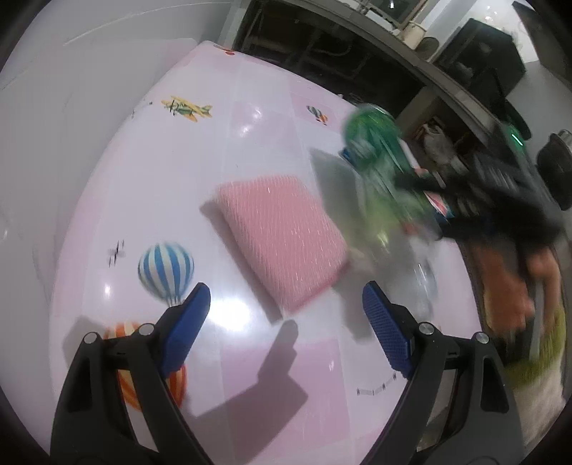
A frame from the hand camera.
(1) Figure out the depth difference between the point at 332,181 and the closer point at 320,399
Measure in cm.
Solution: 13.5 cm
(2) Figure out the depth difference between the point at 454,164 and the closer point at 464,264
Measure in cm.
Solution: 42.1 cm
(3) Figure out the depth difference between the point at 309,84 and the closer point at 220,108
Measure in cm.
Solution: 18.1 cm
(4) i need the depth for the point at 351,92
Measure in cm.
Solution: 113.7 cm
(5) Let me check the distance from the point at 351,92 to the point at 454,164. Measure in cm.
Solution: 76.2 cm
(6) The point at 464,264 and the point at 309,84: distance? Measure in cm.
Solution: 51.7 cm
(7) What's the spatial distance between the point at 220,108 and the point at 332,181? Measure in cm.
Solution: 17.4 cm
